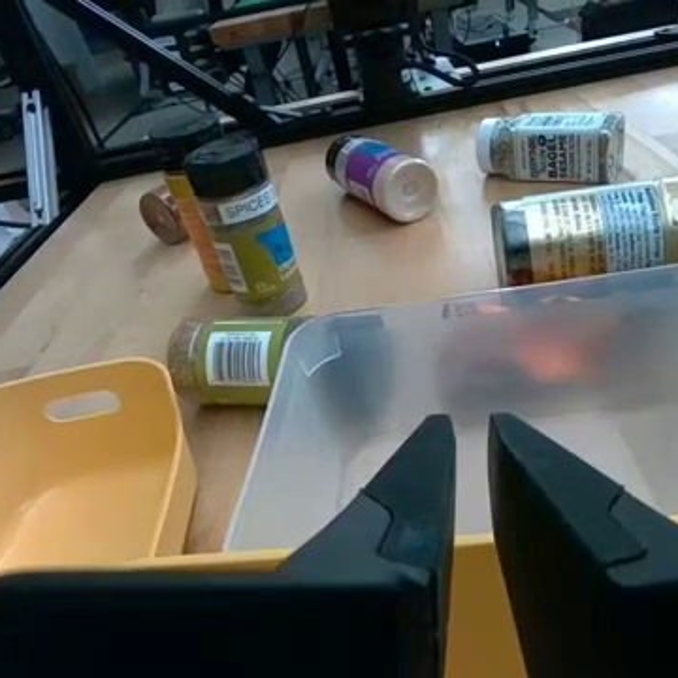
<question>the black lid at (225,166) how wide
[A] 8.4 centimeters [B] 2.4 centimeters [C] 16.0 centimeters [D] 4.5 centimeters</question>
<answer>D</answer>
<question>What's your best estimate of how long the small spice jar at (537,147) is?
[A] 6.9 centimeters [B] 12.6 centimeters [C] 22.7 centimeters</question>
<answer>B</answer>
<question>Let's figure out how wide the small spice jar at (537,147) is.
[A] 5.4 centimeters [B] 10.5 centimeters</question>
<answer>A</answer>
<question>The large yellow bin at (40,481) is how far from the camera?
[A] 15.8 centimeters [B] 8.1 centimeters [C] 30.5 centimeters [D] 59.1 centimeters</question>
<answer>C</answer>
